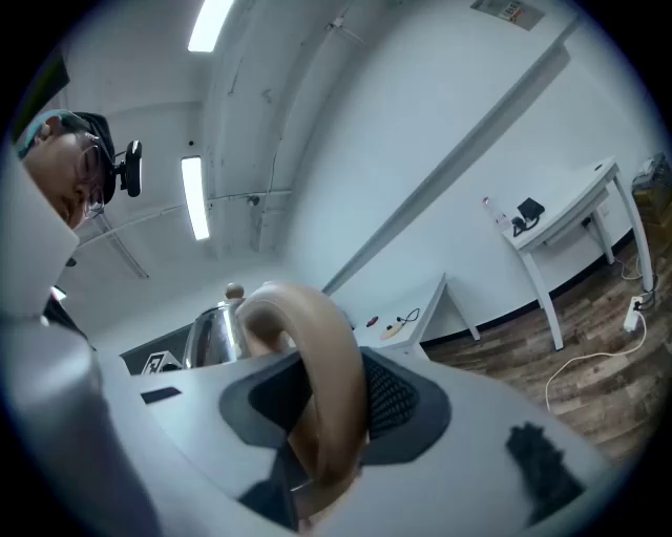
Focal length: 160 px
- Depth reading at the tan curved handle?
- about 0.08m
